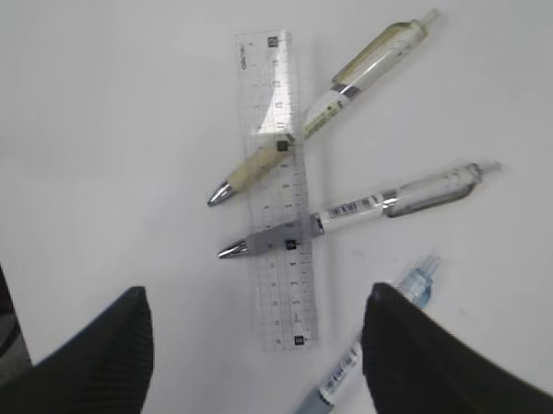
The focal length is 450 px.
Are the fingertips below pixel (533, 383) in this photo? No.
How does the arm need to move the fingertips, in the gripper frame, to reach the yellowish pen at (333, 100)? Right: 4.0 centimeters, up: 2.7 centimeters, forward: 12.1 centimeters.
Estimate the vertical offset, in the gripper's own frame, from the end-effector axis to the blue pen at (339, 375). Down: 10.6 centimeters.
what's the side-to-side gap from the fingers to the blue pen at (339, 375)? Right: 4.5 centimeters.
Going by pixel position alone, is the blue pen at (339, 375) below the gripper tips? Yes.
